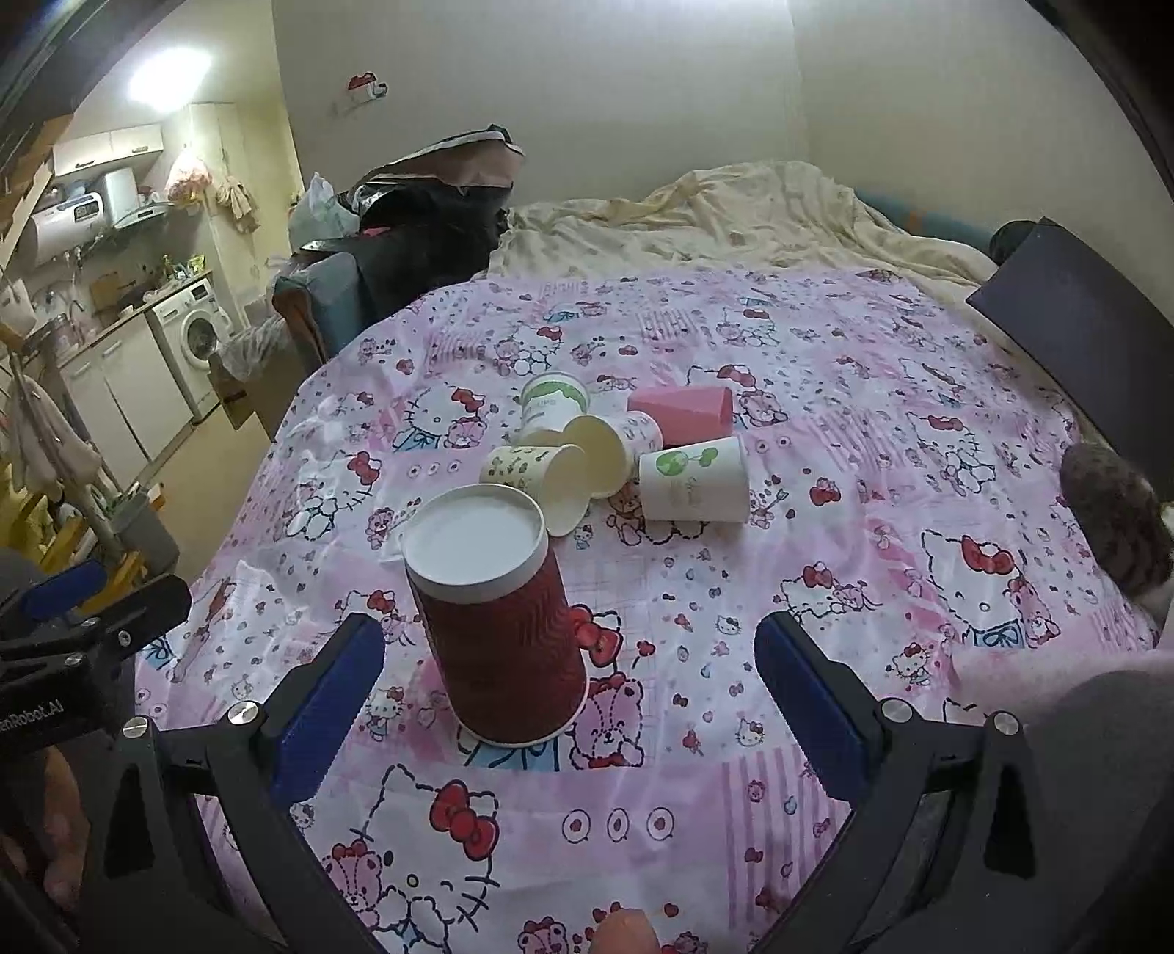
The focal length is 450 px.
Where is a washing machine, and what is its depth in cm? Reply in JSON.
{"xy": [202, 319], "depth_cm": 201.9}
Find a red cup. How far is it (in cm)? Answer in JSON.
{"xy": [478, 558], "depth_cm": 16.7}
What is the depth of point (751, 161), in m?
1.318
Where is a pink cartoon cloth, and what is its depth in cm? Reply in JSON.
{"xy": [910, 525], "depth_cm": 29.3}
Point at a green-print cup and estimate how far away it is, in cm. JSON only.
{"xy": [695, 481], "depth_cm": 32.0}
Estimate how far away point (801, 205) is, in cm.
113.7
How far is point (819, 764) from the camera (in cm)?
6.6
